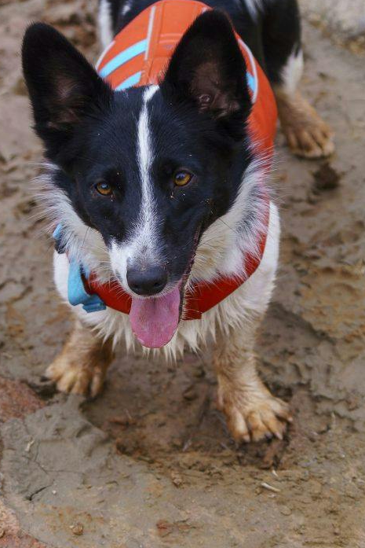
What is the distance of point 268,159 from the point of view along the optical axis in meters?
3.20

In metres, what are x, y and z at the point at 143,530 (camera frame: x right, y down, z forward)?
(-0.12, 0.78, 2.79)

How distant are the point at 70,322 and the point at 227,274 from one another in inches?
41.4

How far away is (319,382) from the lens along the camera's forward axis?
3515 mm

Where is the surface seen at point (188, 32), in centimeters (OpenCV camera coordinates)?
(1, -66, 267)

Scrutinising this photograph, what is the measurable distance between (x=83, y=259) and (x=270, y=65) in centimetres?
165

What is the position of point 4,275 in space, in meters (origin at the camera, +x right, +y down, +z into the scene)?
(-0.78, 0.01, 4.07)

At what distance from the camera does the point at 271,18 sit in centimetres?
411

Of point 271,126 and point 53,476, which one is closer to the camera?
point 53,476

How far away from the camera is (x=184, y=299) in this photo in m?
3.08

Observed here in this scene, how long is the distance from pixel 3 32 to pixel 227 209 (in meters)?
2.99

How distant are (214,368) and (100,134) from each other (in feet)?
3.54

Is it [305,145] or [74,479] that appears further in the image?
[305,145]

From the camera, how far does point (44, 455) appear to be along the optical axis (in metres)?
3.04

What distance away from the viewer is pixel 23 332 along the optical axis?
3.83 meters

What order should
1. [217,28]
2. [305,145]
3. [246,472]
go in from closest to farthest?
[217,28] < [246,472] < [305,145]

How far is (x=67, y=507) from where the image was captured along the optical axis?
2.83 meters

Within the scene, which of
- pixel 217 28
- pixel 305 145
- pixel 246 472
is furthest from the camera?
pixel 305 145

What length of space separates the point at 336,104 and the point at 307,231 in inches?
37.2

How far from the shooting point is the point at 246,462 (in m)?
3.22

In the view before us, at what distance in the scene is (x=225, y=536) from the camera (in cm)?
280

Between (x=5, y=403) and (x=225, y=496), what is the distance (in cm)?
83

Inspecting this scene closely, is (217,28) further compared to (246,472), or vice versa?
(246,472)
